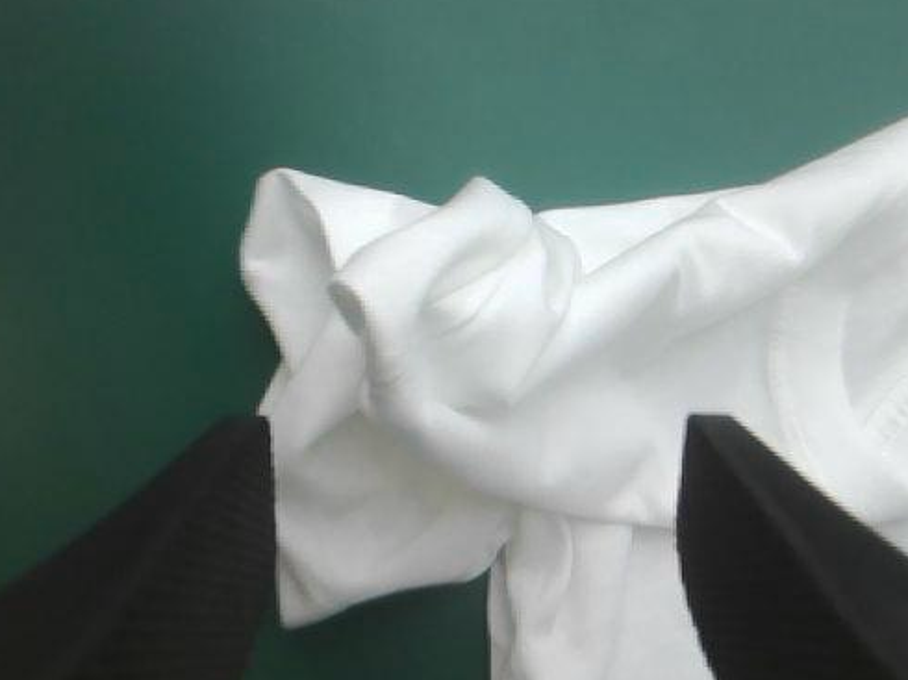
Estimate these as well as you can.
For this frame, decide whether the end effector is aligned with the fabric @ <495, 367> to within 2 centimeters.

No

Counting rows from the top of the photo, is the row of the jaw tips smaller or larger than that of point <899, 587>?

Smaller

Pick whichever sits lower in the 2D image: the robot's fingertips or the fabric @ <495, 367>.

The robot's fingertips

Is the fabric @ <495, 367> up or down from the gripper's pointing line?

Down

